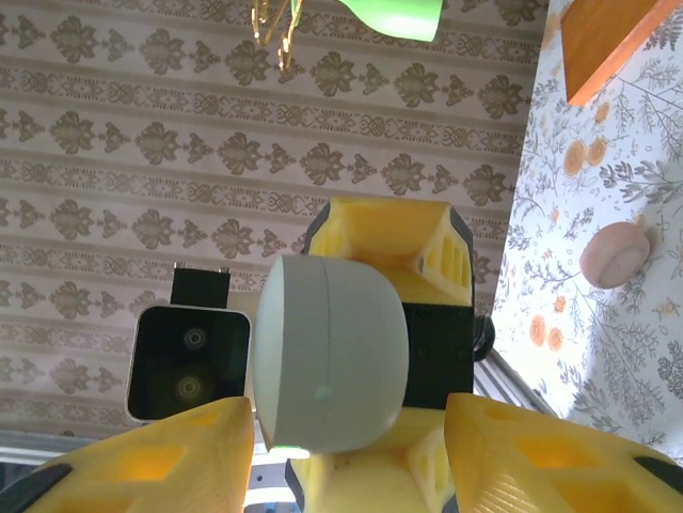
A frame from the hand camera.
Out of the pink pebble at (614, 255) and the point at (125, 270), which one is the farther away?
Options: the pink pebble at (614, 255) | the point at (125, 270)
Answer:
the point at (125, 270)
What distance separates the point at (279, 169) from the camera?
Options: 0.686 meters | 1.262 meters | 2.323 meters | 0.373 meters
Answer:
0.686 meters
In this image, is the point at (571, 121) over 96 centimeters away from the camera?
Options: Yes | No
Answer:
No
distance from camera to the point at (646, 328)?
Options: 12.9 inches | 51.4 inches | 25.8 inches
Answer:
12.9 inches
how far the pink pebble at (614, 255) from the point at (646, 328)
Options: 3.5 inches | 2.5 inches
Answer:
2.5 inches
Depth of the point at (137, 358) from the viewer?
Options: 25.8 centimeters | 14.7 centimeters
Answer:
14.7 centimeters
